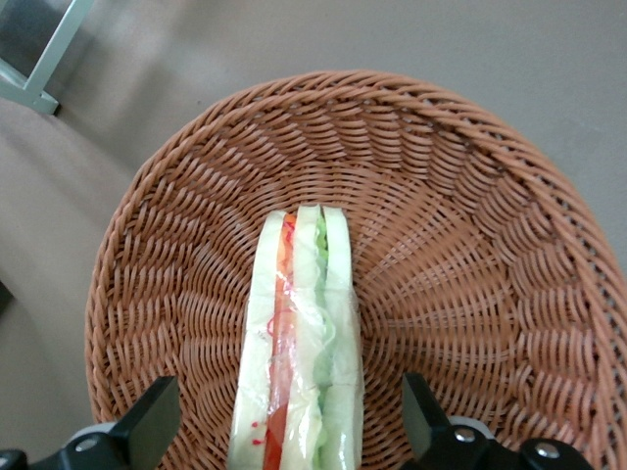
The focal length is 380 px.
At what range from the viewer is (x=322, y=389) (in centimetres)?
15.5

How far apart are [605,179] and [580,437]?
0.467ft

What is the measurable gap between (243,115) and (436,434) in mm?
181

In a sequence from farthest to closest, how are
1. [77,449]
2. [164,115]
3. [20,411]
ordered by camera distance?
1. [20,411]
2. [164,115]
3. [77,449]

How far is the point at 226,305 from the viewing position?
259 millimetres

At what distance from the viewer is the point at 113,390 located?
236 millimetres

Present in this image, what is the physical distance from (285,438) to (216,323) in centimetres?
12.7

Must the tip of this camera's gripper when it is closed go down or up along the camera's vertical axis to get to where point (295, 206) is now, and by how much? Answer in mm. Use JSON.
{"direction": "up", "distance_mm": 75}

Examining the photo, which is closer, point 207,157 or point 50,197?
point 207,157

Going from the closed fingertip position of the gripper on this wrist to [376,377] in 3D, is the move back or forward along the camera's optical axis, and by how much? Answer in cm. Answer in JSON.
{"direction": "forward", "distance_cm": 6.8}

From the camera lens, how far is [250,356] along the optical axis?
0.561ft

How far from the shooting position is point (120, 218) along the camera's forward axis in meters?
0.231

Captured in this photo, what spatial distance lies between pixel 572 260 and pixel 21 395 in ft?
1.356

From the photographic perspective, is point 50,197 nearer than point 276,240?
No

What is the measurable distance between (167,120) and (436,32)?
0.678 feet

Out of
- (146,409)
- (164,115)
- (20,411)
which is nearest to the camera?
(146,409)

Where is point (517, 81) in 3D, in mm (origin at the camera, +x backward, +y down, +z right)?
(-234, -99, 125)

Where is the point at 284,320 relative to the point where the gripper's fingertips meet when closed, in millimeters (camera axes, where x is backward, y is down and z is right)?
(-9, -16, -2)

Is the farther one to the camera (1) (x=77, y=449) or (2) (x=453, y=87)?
(2) (x=453, y=87)

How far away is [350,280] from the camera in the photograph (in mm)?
193

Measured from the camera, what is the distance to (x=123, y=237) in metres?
0.238

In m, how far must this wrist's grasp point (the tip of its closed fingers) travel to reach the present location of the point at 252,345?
0.020

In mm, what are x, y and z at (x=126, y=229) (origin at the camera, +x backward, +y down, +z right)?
(-238, -7, -119)

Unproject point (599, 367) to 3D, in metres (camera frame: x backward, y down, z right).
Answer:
(-0.167, 0.056, 0.125)

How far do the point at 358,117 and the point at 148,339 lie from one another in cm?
19.8

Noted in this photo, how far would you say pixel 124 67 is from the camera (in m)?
0.310

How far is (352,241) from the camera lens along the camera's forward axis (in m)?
0.240
